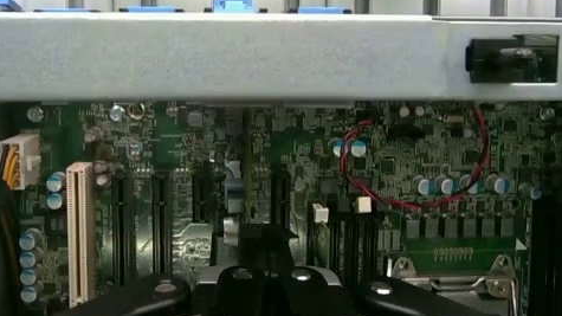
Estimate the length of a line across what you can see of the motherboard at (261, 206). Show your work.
Actual size ≈ 27.4 cm
Edge pixels: (18, 200), (531, 214)
Apparent size = sqrt((531 - 18)^2 + (214 - 200)^2) = 513 px
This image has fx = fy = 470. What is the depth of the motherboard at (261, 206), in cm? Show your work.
Depth = focal length * actual size / apparent size = 470 * 27.4 / 513 = 25.1 cm
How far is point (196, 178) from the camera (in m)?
0.242
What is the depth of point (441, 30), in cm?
9.3
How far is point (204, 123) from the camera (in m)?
0.242
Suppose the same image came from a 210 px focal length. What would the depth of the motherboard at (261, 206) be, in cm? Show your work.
Depth = focal length * actual size / apparent size = 210 * 27.4 / 513 = 11.2 cm
